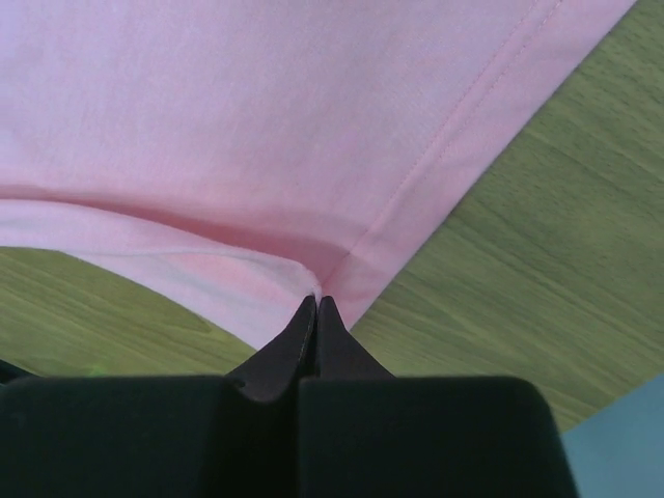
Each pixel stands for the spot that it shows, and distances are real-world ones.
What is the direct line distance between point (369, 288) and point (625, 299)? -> ~11.1 centimetres.
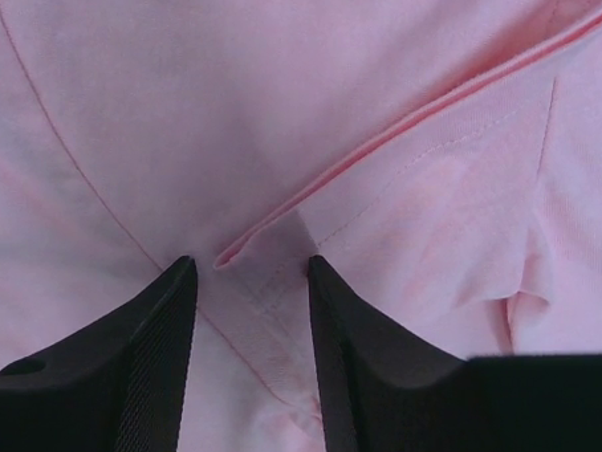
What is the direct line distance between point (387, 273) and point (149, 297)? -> ~7.7 centimetres.
